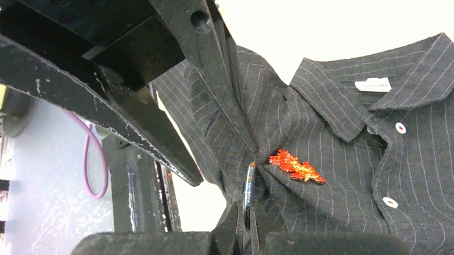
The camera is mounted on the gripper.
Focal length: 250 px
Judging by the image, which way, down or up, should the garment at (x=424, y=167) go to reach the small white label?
up
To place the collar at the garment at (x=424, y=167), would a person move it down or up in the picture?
down
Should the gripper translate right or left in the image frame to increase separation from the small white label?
left
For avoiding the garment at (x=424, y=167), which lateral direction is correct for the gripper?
left
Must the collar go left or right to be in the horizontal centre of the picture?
left
